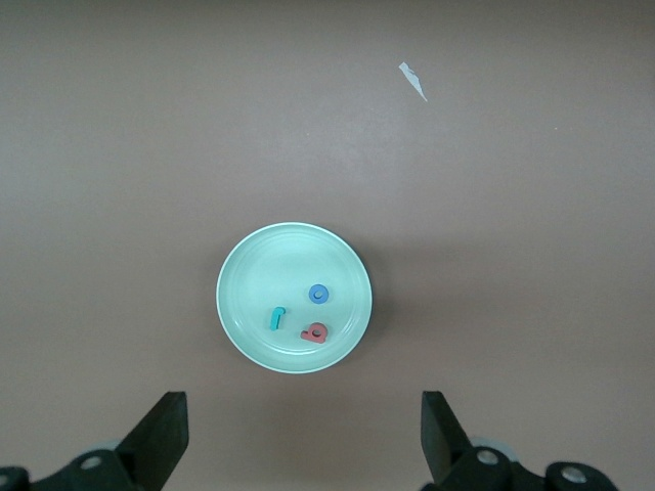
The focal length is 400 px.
Query: What direction, left or right, puts the gripper in line with the green plate located at column 271, row 270? Answer in a sentence.
Result: To bring the tool in line with the green plate located at column 271, row 270, nudge it left.
Query: What's the distance to the green plate located at column 271, row 270 from the camera position? Answer in a sentence.
Result: From the viewpoint of this photo, the green plate located at column 271, row 270 is 51.7 cm away.
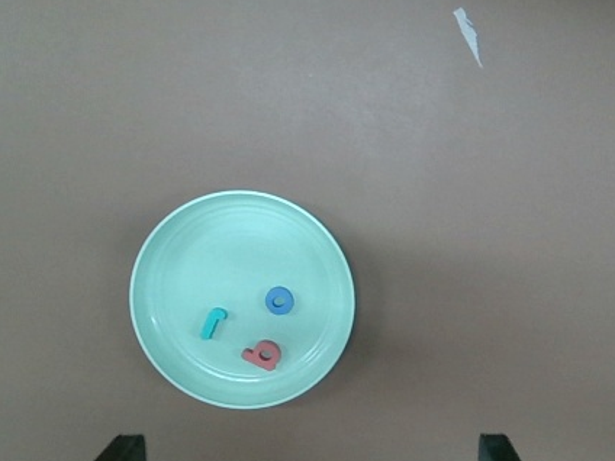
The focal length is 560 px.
Query: What direction, left or right, puts the gripper in line with the green plate located at column 231, row 245? Answer in a sentence.
Result: To bring the tool in line with the green plate located at column 231, row 245, nudge it left.
Query: What's the distance to the green plate located at column 231, row 245 from the camera position? Answer in a sentence.
Result: From the viewpoint of this photo, the green plate located at column 231, row 245 is 50.8 cm away.
